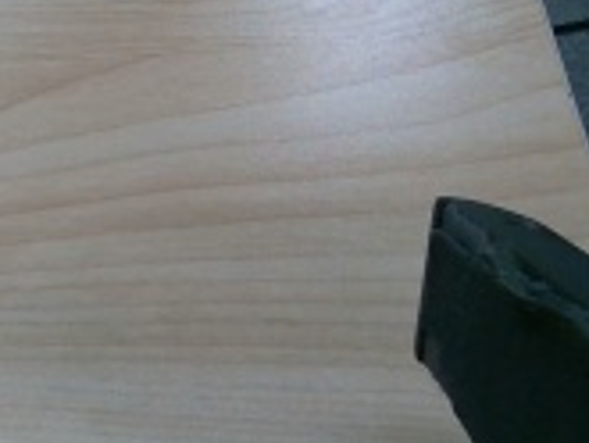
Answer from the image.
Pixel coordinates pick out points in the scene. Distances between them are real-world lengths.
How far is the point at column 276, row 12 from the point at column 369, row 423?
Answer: 4 inches
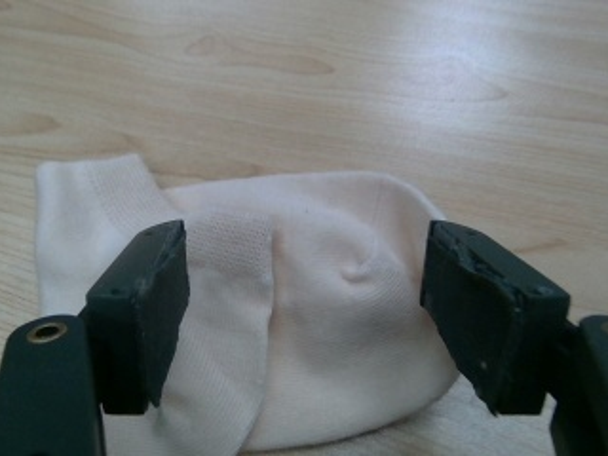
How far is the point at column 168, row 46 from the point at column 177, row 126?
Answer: 2 inches
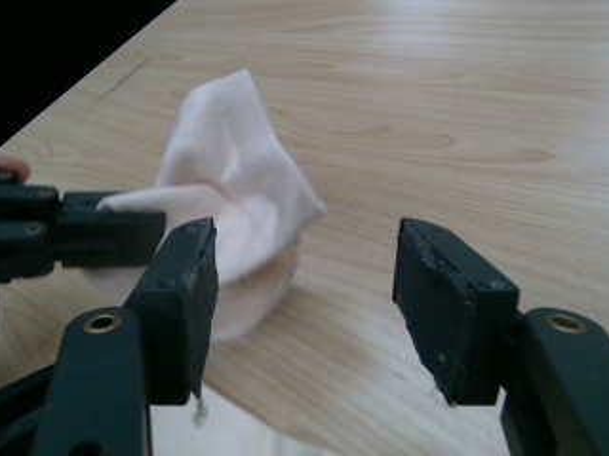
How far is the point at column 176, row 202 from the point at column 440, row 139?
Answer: 7 inches
